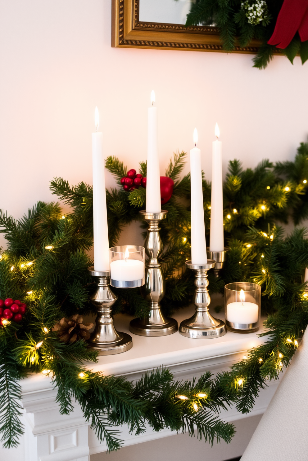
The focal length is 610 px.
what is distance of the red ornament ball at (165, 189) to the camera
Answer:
105.4cm
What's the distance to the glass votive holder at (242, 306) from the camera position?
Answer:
101.8cm
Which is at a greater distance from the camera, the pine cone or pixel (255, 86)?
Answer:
pixel (255, 86)
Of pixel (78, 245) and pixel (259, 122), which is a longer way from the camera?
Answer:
pixel (259, 122)
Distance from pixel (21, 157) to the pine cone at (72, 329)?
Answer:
30.2cm
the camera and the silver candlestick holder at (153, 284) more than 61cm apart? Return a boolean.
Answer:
true
